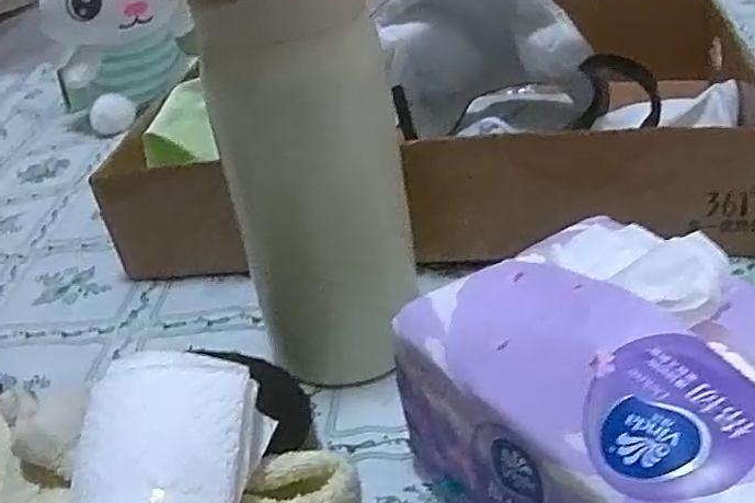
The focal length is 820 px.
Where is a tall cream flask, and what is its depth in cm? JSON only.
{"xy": [293, 69], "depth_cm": 25.4}
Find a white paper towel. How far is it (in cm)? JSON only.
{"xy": [171, 445], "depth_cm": 23.8}
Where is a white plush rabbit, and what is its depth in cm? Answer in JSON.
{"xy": [116, 14], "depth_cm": 57.0}
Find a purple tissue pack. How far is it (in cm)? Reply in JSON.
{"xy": [651, 459], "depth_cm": 17.7}
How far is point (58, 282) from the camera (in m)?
0.447
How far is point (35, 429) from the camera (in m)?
0.280
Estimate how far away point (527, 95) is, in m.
0.454
